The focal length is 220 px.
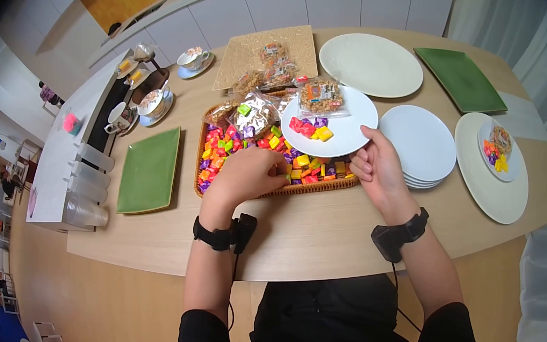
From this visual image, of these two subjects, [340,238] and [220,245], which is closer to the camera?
[220,245]

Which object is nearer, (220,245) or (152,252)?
(220,245)

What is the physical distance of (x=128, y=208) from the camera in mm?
500

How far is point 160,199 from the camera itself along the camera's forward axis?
18.87 inches

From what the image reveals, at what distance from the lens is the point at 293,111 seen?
0.393 m

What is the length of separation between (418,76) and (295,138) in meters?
0.429

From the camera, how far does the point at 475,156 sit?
354mm

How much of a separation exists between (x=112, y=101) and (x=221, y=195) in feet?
2.381

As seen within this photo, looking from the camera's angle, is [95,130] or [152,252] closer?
[152,252]

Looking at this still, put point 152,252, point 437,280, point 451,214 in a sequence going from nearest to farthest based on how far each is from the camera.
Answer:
1. point 437,280
2. point 451,214
3. point 152,252

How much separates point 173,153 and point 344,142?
421 mm

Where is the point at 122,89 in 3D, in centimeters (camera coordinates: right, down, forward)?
(-62.1, -35.4, 68.6)

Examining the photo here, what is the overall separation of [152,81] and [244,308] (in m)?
1.203

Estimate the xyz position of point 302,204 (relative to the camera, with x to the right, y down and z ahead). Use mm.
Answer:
(58, 67, 425)

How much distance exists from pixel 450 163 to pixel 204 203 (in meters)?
0.451

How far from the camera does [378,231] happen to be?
0.294 metres

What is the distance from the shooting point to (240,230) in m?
0.342

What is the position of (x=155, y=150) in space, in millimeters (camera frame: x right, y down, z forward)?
(-335, -66, 546)

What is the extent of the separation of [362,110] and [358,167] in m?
0.111

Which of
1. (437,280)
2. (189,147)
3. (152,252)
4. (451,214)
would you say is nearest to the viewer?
(437,280)

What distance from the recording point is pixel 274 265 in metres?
0.385

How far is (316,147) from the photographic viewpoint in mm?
352

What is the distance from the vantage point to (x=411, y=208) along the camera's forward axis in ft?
0.909
